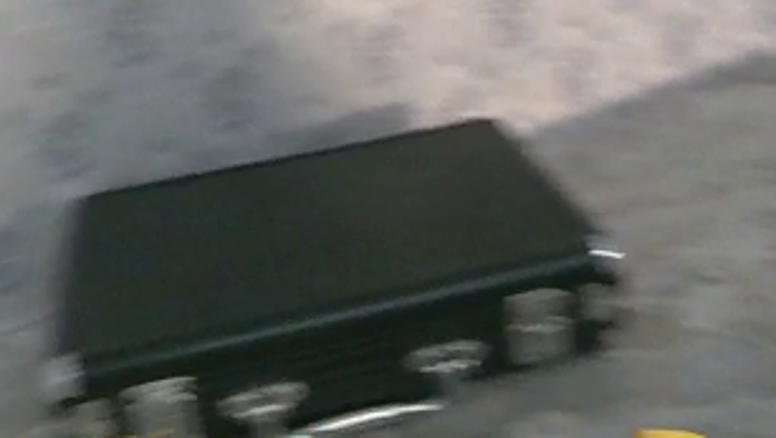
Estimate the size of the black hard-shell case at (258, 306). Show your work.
Real span ~ 28.5 cm
Endpoints: (50, 348), (608, 238)
Span in the image = sqrt((608 - 50)**2 + (348 - 238)**2) = 569 px
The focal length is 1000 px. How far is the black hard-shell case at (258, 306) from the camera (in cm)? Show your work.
Depth = focal length * real span / span in the image = 1000 * 28.5 / 569 = 50.1 cm
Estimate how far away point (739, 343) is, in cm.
53.0
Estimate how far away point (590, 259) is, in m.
0.506
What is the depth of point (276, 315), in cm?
48.6
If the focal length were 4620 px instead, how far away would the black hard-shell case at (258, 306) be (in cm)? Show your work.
Depth = focal length * real span / span in the image = 4620 * 28.5 / 569 = 231.4 cm
